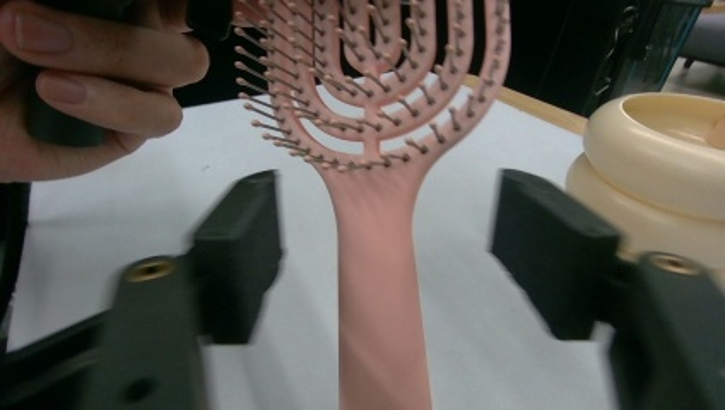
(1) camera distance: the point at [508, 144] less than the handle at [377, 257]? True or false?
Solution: false
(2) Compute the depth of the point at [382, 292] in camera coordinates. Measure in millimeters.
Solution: Maybe 95 millimeters.
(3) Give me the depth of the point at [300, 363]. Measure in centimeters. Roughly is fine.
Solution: Estimated at 19 centimeters.
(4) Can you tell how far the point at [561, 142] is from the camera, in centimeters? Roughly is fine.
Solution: Depth: 39 centimeters.
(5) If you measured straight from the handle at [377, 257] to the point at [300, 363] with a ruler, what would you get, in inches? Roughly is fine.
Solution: It comes to 5 inches.
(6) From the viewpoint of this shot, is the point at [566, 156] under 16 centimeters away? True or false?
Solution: false
